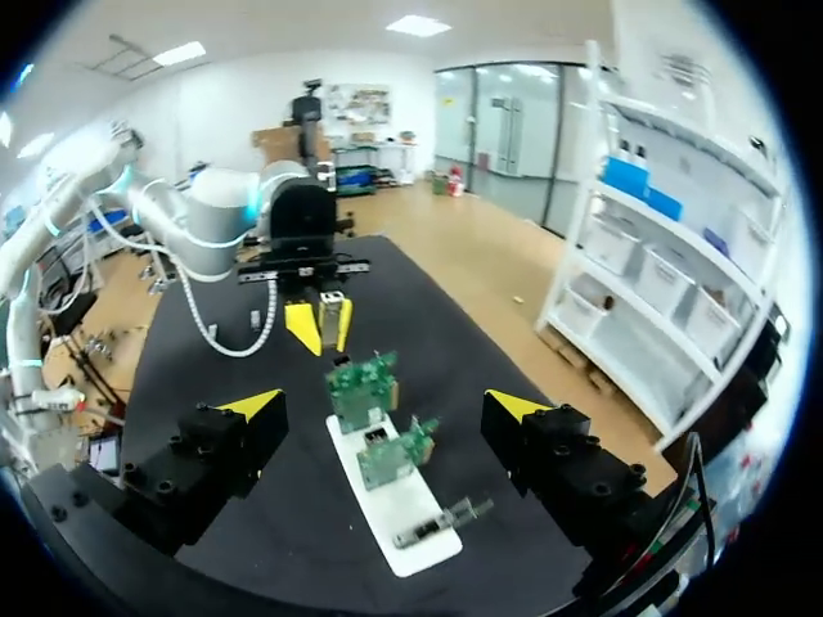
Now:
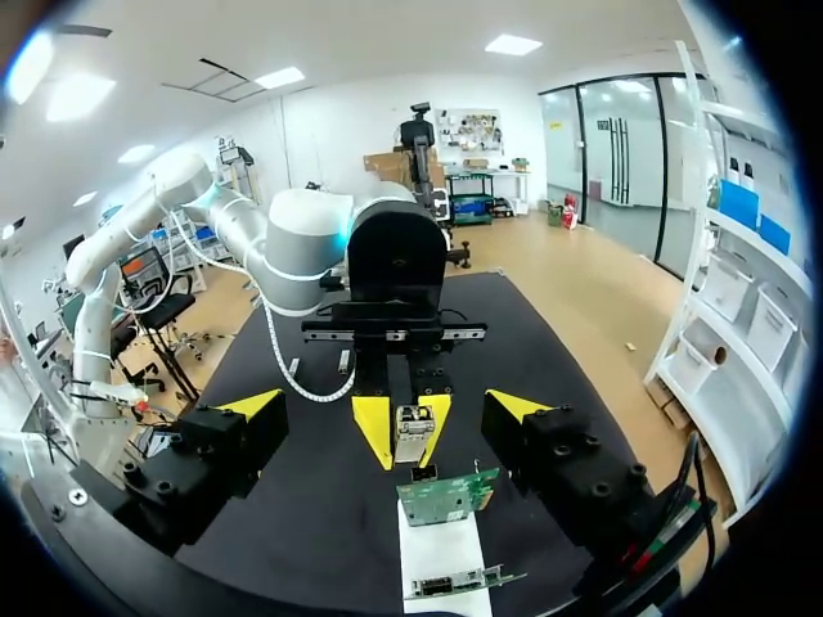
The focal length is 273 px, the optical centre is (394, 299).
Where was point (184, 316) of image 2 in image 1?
[89, 317]
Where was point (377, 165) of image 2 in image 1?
[265, 140]
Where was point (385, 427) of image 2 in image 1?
[313, 323]
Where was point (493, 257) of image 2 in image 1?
[377, 225]
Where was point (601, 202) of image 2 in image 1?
[488, 172]
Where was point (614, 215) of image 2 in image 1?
[500, 184]
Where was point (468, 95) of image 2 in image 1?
[361, 71]
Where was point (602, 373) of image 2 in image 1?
[491, 323]
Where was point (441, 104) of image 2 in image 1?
[332, 80]
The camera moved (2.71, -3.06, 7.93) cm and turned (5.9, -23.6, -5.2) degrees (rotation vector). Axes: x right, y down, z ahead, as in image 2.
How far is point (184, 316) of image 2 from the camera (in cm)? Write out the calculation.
In image 1: (89, 317)
Lens distortion: too large to triangulate
Depth: about 241.4 cm
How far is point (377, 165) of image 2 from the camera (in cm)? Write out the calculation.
In image 1: (265, 140)
Lens distortion: too large to triangulate
Depth: about 292.9 cm
